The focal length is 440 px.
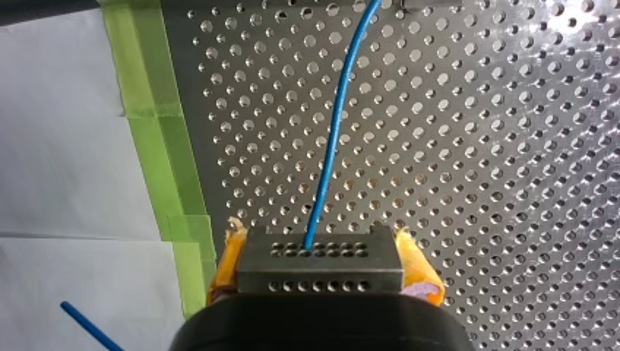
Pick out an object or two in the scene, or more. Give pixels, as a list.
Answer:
- grey perforated connector block (319,259)
- blue cable (335,135)

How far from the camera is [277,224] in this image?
400 millimetres

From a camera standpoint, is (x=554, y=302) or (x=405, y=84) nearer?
(x=405, y=84)

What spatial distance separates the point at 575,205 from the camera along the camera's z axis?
36.3 centimetres

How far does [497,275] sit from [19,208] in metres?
0.456

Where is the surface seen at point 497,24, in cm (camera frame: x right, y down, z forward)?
(13.6, -12.0, 32.4)

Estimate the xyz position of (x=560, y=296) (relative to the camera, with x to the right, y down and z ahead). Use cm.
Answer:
(22.1, 9.6, 39.3)

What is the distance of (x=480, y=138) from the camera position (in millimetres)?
353

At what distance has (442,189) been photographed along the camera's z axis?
37.1cm

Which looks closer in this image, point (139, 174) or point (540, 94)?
point (540, 94)

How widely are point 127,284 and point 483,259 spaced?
34.4 cm

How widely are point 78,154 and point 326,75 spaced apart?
0.777ft

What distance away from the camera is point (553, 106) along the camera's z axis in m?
0.338

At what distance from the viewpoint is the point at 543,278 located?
0.392 m

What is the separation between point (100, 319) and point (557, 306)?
455mm

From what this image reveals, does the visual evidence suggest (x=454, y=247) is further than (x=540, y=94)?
Yes

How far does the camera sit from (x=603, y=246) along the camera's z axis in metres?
0.373

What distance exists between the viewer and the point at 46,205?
42.6cm
